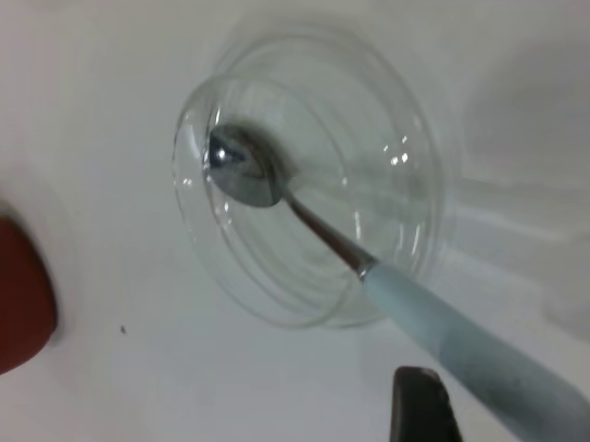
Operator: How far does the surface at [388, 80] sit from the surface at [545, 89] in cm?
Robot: Approximately 4.0cm
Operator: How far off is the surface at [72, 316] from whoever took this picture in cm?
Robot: Approximately 35.5cm
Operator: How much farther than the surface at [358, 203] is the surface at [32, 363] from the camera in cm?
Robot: Approximately 23.7cm
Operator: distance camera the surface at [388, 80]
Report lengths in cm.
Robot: Approximately 16.9cm
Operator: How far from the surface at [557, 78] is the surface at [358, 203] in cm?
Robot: Approximately 6.6cm
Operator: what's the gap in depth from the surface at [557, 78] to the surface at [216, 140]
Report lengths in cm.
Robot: Approximately 7.3cm
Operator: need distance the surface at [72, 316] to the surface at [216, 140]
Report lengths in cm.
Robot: Approximately 18.8cm
